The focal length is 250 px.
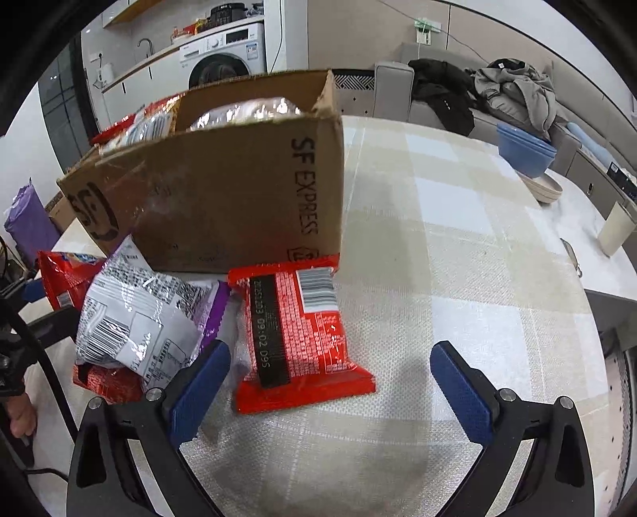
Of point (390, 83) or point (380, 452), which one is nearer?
point (380, 452)

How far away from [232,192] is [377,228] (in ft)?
0.408

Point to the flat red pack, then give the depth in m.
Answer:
(299, 338), 0.122 m

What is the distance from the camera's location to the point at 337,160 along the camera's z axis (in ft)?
0.315

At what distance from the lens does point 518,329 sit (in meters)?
0.140

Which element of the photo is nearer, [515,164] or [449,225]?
[449,225]

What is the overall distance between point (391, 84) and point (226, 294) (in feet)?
4.641

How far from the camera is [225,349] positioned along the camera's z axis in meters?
0.104

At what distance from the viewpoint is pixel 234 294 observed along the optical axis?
0.157 meters

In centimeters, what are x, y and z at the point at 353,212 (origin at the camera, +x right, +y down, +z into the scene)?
(2.1, -5.5, 20.9)

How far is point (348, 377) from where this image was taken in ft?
0.387

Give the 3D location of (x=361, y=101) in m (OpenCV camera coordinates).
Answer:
(0.270, -1.468, 1.661)

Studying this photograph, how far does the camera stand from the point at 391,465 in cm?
9.5

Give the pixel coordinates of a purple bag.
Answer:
(135, 318)

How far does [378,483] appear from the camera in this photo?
0.292ft

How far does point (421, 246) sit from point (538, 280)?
12.7cm

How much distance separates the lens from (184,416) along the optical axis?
60 mm

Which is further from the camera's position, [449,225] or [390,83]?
[390,83]

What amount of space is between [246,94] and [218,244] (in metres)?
0.175
